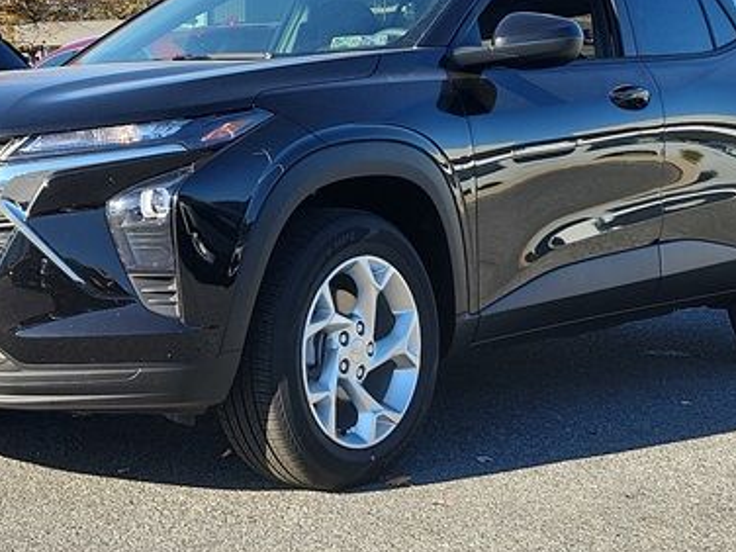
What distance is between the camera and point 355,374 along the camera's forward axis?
13.3 ft

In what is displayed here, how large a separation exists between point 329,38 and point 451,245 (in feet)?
2.83

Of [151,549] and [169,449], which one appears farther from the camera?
[169,449]

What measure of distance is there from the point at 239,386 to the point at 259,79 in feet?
2.93

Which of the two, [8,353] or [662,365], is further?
[662,365]

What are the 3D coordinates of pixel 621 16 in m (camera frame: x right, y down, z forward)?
(1.00, -1.02, 5.22)

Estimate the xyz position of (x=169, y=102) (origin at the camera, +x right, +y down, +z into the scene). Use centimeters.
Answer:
(-55, -48, 359)

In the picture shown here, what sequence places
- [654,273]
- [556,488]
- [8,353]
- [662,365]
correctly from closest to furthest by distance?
[8,353] → [556,488] → [654,273] → [662,365]

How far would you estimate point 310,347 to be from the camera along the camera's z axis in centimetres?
391

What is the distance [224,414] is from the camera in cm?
383

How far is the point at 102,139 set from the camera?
350 centimetres

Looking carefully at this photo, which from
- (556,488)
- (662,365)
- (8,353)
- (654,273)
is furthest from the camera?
(662,365)

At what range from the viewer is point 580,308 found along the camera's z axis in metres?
4.81

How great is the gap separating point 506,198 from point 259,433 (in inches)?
47.5

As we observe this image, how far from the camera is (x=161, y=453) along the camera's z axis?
14.6ft

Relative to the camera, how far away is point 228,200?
3.55 meters

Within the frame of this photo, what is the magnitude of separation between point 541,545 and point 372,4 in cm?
201

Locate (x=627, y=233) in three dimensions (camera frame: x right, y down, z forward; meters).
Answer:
(0.95, -0.16, 4.95)

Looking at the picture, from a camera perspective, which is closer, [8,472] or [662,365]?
[8,472]

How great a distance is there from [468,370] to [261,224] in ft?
7.94

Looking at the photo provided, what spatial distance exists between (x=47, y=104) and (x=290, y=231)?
79 centimetres

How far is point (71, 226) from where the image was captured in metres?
3.46

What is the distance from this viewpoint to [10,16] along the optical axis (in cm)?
2177
